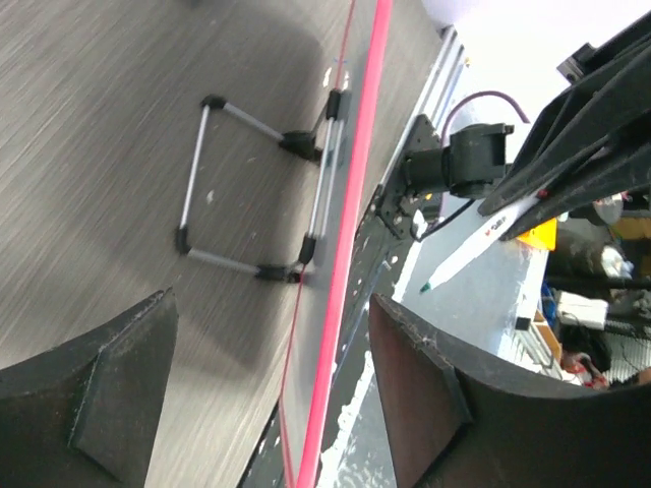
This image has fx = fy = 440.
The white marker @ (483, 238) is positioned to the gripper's right.
